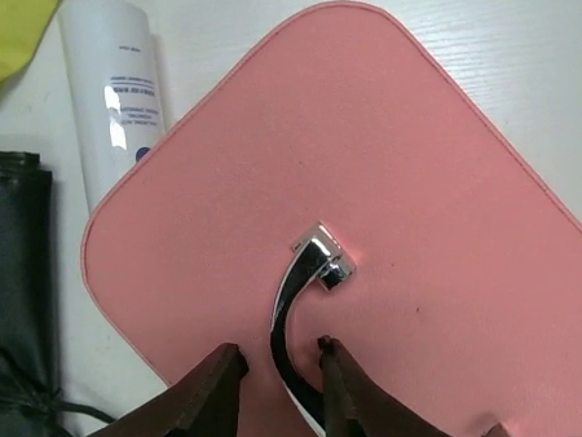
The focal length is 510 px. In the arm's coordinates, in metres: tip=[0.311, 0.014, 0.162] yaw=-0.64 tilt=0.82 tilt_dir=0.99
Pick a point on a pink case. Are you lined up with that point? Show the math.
Pink case: pixel (440, 230)
Going straight down, the gripper lands at: (280, 351)
Error right in the picture ≈ 0.046 m
Error up in the picture ≈ 0.034 m
Picture right, in the arm's axes = (cos(yaw), sin(yaw)) = (cos(-0.64), sin(-0.64)) = (0.802, -0.597)
Picture up, in the arm's axes = (-sin(yaw), cos(yaw)) = (0.597, 0.802)
Move = error right × picture right + error up × picture up = 0.046 × (0.802, -0.597) + 0.034 × (0.597, 0.802) = (0.057, 0.000) m
Target = tip + move = (0.311, 0.014) + (0.057, 0.000) = (0.368, 0.014) m
Length of the move = √(0.057² + 0.000²) = 0.057 m
Lined up (within 0.02 m)? 0.057 ≥ 0.02, so no
